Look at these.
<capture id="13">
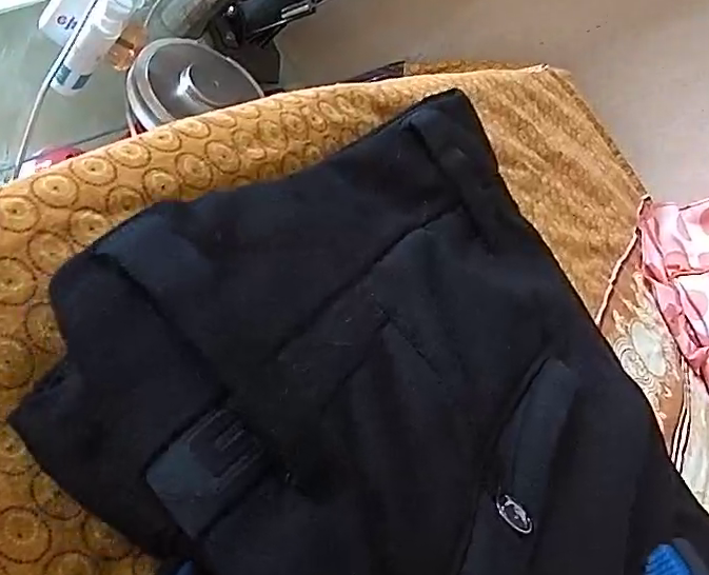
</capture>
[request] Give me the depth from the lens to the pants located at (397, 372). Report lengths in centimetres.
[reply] 15.2 cm
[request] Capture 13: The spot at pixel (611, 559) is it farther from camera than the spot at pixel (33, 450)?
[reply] yes
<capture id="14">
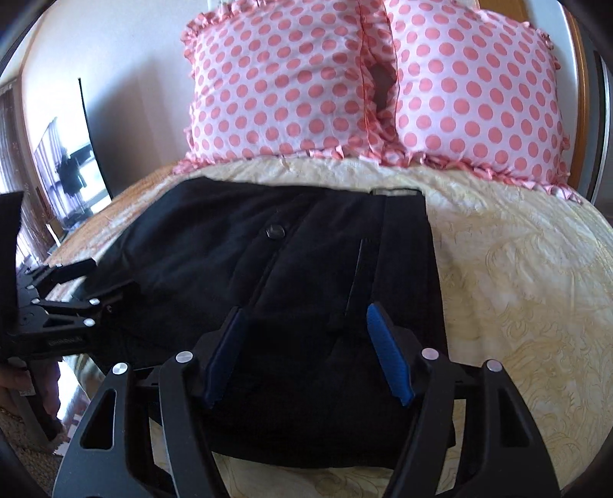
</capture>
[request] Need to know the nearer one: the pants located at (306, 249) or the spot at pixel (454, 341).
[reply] the spot at pixel (454, 341)
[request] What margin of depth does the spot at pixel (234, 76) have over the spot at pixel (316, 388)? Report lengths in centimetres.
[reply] 28.8 cm
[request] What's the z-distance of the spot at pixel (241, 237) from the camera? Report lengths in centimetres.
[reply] 18.9 cm
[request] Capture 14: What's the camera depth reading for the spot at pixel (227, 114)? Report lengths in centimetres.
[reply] 42.1 cm
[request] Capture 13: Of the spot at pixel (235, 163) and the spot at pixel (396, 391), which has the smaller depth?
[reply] the spot at pixel (396, 391)
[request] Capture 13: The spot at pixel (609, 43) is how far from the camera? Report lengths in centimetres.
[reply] 54.3 cm
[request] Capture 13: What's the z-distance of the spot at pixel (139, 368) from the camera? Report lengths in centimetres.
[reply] 10.8 cm
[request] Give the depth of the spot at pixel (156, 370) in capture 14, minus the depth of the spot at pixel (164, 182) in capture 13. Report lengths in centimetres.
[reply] -9.3 cm
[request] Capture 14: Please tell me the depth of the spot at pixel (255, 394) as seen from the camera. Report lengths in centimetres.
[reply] 9.7 cm
